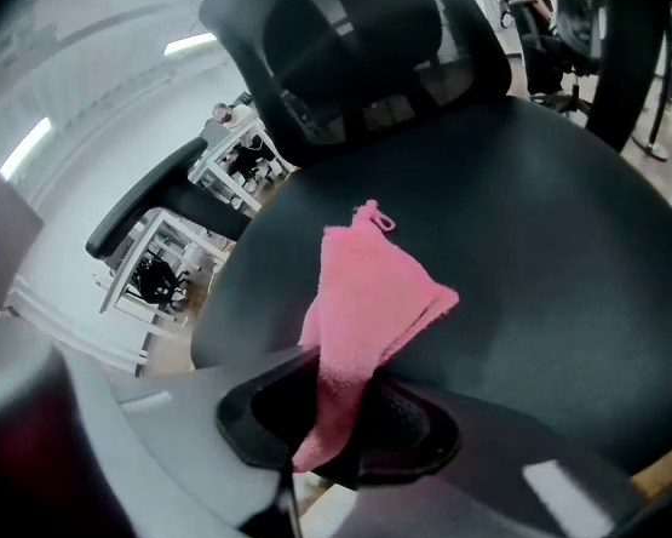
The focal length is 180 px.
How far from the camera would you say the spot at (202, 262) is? 84.7 inches.
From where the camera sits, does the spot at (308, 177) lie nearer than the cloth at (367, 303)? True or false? False.
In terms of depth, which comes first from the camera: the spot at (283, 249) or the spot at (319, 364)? The spot at (319, 364).
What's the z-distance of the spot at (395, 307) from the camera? 3.3 inches.
